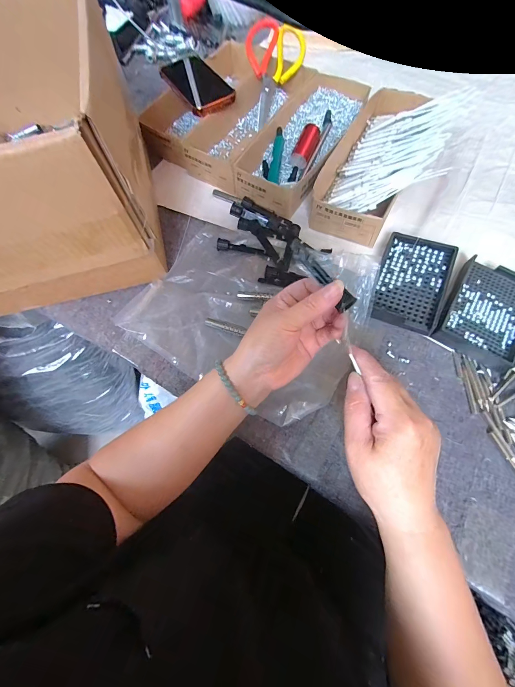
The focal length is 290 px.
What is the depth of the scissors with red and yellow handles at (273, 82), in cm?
53.3
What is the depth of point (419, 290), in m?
0.384
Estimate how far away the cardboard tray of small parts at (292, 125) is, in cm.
50.0
